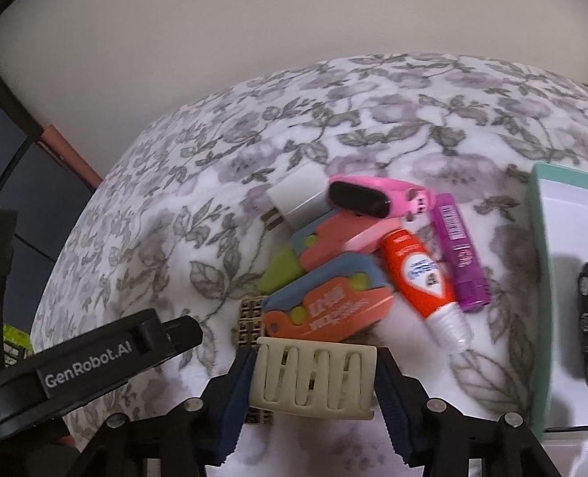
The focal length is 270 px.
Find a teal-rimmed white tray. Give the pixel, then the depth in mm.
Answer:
[537, 234], 119 mm

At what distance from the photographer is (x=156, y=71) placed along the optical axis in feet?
1.89

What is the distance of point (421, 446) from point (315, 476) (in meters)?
0.09

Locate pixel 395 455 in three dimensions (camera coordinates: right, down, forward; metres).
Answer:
(0.051, 0.108, 0.099)

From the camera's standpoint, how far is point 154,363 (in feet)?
0.26

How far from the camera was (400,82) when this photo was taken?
0.932 ft

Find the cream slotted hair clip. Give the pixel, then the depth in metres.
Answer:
(313, 378), 0.098 metres

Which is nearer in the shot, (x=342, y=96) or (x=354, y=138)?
(x=354, y=138)

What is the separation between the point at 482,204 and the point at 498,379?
0.385 ft

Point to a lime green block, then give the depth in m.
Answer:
(277,272), 0.178 m

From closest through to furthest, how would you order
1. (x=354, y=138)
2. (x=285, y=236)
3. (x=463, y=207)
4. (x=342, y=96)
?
(x=463, y=207), (x=285, y=236), (x=354, y=138), (x=342, y=96)

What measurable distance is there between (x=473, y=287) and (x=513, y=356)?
4.7 cm

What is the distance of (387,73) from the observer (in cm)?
30.9

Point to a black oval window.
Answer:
(373,197)

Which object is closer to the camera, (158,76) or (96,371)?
(96,371)

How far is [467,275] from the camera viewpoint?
0.13 meters

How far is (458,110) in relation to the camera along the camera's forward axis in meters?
0.22

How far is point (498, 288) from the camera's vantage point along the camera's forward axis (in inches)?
4.91

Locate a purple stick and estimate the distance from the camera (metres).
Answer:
(461, 257), 0.136 metres

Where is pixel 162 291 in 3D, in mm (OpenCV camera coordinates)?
(-127, 46, 238)

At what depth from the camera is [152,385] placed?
0.598 feet

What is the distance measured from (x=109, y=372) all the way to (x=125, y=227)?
35.1 centimetres

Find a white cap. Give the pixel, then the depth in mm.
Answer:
(450,329), 114 mm
